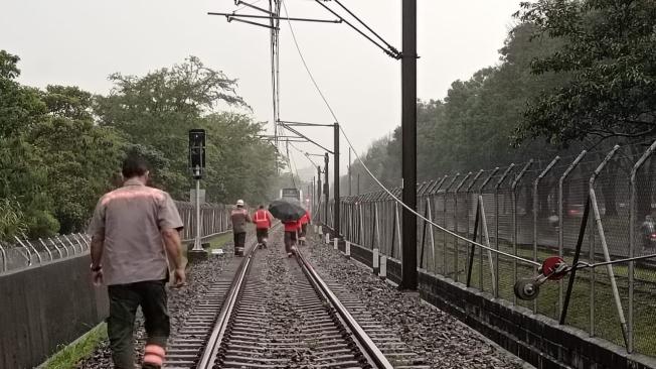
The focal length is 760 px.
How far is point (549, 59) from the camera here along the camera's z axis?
18.8 meters

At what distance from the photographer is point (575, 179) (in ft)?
28.7

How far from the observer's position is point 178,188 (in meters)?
52.0

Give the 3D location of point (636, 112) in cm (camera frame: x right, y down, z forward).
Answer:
(765, -179, 1886)

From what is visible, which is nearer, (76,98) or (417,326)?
(417,326)

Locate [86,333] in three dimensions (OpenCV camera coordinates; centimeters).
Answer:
(-325, 199, 1020)

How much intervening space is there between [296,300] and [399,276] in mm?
3862

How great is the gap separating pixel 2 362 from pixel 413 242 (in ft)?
31.3

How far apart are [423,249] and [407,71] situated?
173 inches

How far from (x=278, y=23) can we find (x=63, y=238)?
28.1 feet

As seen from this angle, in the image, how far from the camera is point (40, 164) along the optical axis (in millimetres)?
33719

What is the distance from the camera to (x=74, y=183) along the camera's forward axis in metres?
38.4

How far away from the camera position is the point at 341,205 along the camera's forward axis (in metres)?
41.1

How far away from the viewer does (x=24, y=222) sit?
29812mm

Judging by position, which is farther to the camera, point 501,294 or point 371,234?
point 371,234

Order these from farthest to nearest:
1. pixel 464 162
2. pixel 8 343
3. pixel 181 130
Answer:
pixel 464 162
pixel 181 130
pixel 8 343

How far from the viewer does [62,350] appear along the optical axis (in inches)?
342

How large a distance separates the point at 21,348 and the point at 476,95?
72.3m

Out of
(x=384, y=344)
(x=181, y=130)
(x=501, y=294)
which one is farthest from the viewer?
(x=181, y=130)

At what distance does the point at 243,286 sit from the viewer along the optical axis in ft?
54.1

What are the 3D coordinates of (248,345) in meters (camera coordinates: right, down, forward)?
(-0.99, 1.99, 9.44)

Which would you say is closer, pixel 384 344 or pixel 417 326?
pixel 384 344

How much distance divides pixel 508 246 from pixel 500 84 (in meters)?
48.8
